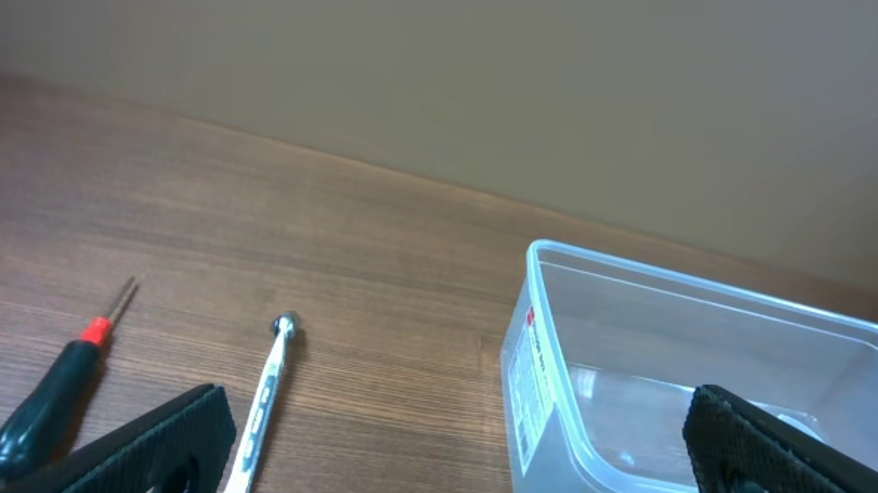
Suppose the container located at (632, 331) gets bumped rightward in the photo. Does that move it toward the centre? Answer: no
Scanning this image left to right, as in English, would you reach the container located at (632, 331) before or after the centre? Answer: after
